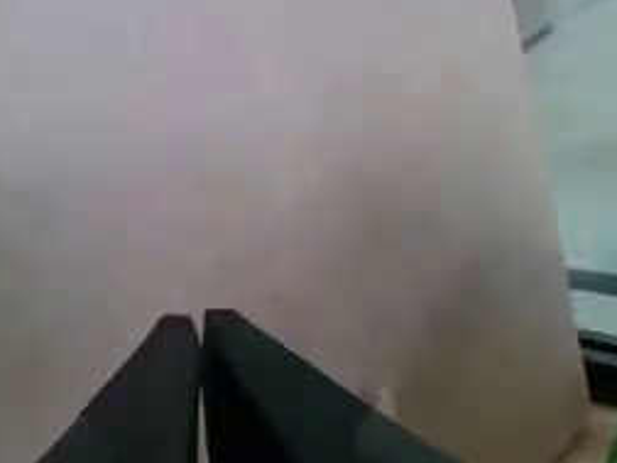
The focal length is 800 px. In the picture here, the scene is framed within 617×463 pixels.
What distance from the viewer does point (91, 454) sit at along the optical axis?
64 millimetres

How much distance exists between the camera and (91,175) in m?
0.178

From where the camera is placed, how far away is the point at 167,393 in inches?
3.11

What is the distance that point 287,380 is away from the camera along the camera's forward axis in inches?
3.35

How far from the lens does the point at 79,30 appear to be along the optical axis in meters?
0.172

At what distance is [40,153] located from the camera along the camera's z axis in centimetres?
16.8

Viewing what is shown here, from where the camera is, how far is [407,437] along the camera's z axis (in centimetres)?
7.4

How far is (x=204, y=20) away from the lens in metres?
0.198
